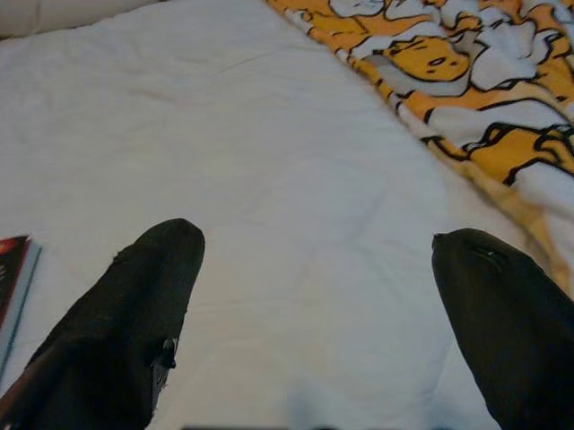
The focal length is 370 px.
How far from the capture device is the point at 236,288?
298mm

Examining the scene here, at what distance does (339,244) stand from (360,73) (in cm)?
31.1

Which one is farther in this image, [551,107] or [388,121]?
[388,121]

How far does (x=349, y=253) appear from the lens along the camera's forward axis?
30.6 centimetres

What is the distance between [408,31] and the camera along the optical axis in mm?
551

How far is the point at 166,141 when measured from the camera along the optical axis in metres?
0.470

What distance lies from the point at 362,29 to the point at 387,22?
0.137ft

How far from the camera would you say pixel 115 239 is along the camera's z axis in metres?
0.358

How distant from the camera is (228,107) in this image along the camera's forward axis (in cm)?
51.0

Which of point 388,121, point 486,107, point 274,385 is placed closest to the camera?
point 274,385

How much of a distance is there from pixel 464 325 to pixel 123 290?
0.074m

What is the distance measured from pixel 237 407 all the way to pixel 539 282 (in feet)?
0.719

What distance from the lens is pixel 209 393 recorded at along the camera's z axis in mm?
246

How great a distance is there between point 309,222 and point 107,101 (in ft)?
1.438

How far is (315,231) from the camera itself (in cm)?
32.7

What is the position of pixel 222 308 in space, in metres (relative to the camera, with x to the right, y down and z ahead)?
(-0.051, 0.071, 0.287)

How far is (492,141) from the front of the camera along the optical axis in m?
0.316

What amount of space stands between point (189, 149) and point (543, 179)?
36.3cm

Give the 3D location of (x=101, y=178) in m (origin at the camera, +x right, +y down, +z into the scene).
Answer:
(-0.220, -0.046, 0.434)

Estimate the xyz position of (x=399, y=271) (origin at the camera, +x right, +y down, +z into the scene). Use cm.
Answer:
(8.8, 4.3, 28.7)

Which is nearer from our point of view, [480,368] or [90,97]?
[480,368]

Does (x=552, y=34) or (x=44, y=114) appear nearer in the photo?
(x=552, y=34)

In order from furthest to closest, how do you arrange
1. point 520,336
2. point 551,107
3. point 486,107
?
point 486,107 → point 551,107 → point 520,336
